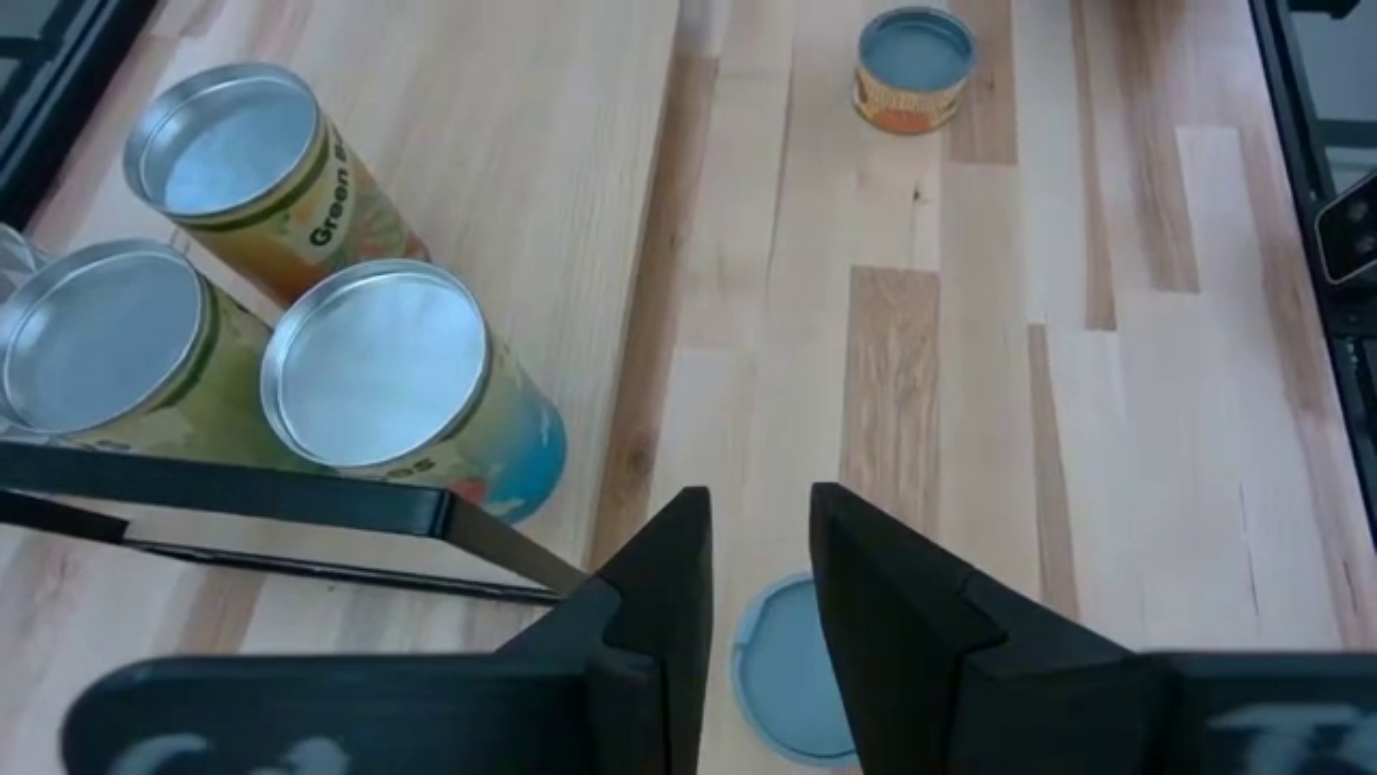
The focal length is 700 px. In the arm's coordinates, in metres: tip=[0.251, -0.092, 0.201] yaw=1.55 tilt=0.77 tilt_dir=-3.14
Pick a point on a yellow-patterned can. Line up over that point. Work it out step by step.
Yellow-patterned can: at (915, 65)
Going straight down, the gripper lands at: (738, 625)
Offset right in the image: about 0.109 m
Offset up in the image: about 0.300 m
Image right, in the arm's axes = (cos(yaw), sin(yaw)) = (cos(1.55), sin(1.55)) = (0.021, 1.000)
Image up, in the arm's axes = (-sin(yaw), cos(yaw)) = (-1.000, 0.021)
Move = offset right * image right + offset up * image up = 0.109 * (0.021, 1.000) + 0.300 * (-1.000, 0.021) = (-0.298, 0.115) m
Target = tip + move = (0.251, -0.092) + (-0.298, 0.115) = (-0.047, 0.023) m
Length of the move = sqrt((-0.298)^2 + 0.115^2) = 0.319 m
Lined up before the move (within 0.02 m)? 0.319 >= 0.02, so no
